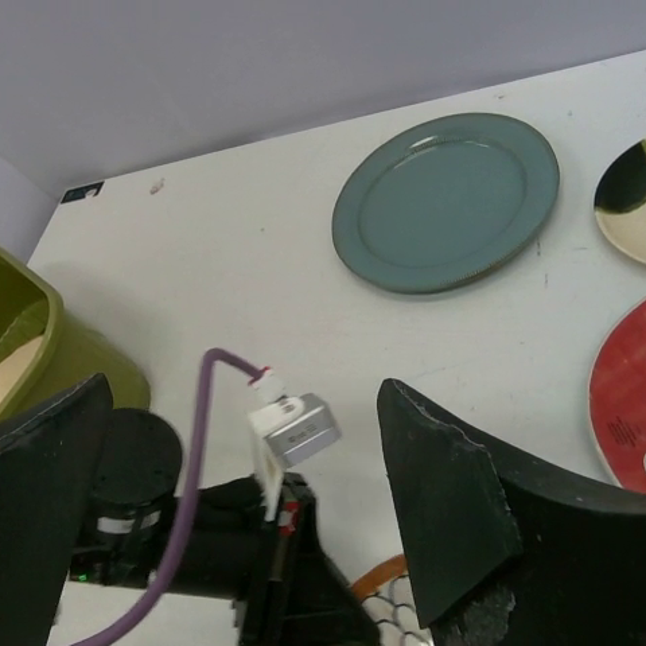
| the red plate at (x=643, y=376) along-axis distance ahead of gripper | 0.123 meters |
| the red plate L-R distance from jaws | 0.267 meters right |
